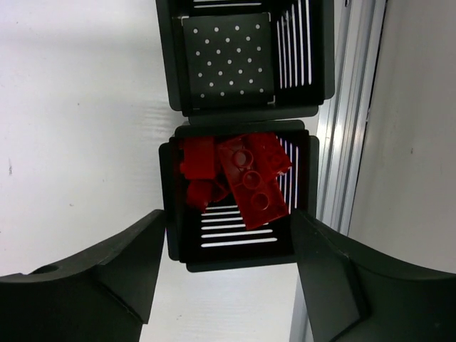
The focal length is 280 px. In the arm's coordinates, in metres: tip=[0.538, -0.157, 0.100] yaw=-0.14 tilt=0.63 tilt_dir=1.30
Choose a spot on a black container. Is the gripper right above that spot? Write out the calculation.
Black container: pixel (235, 263)
Going straight down, the gripper lands at: (217, 169)
Error right in the picture ≈ 0.005 m
Error up in the picture ≈ -0.034 m
Picture right, in the arm's axes = (cos(yaw), sin(yaw)) = (cos(-0.14), sin(-0.14)) = (0.990, -0.140)
Picture up, in the arm's axes = (-sin(yaw), cos(yaw)) = (0.140, 0.990)
Move = error right × picture right + error up × picture up = 0.005 × (0.990, -0.140) + (-0.034) × (0.140, 0.990) = (0.000, -0.034) m
New position = tip + move = (0.538, -0.157) + (0.000, -0.034) = (0.538, -0.191) m
Distance to move = √(0.000² + (-0.034)²) = 0.034 m
Lined up (within 0.02 m)? 0.034 ≥ 0.02, so no
